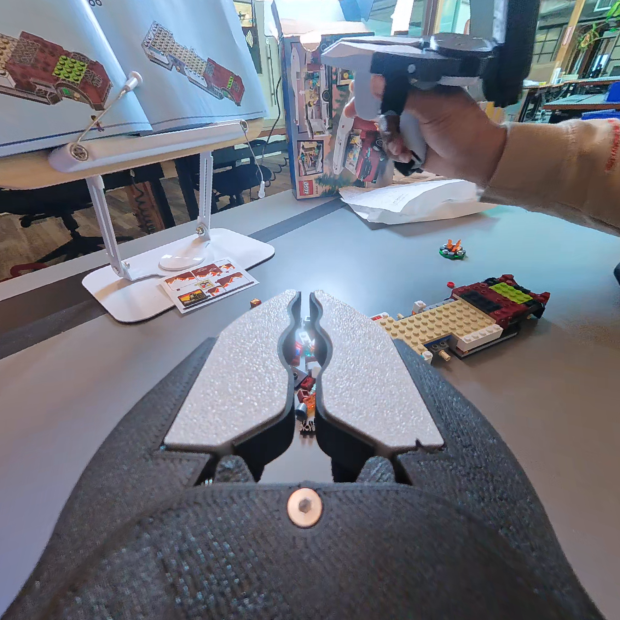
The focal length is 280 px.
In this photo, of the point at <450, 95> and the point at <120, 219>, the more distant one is the point at <120, 219>.
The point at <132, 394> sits 229 millimeters from the camera.
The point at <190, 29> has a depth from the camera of 297 millimeters.
